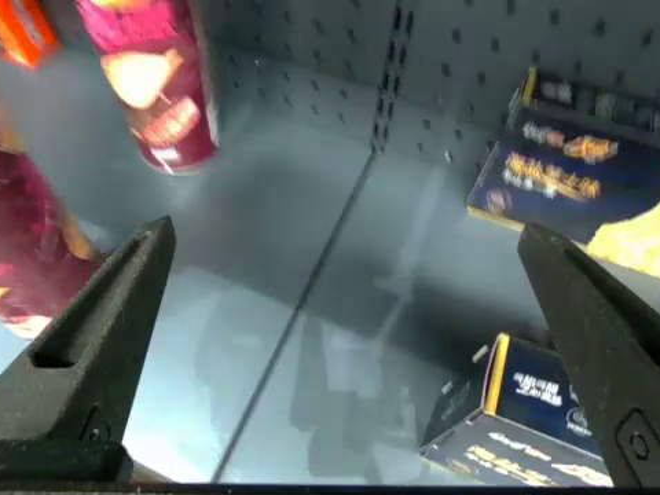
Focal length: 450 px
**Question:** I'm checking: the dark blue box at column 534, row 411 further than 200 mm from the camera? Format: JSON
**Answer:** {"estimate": false}

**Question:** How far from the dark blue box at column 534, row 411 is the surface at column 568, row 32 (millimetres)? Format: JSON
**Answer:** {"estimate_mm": 212}

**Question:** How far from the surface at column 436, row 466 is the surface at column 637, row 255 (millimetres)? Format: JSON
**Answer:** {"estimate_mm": 203}

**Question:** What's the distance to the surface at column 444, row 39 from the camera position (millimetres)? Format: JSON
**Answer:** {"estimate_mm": 287}

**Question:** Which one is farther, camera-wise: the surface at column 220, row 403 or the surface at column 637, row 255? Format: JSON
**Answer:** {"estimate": "surface at column 637, row 255"}

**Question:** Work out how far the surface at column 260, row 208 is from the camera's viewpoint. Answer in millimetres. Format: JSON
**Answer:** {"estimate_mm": 344}

